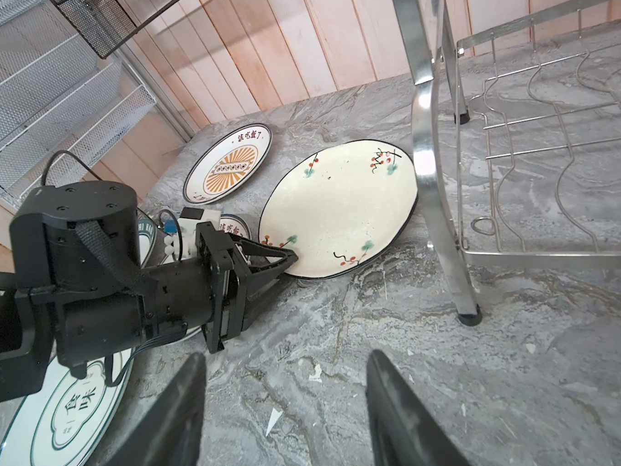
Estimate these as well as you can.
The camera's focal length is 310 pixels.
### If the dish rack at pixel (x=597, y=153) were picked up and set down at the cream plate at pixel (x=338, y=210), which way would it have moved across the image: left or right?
Left.

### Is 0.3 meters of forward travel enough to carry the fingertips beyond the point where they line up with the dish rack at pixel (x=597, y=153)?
Yes.

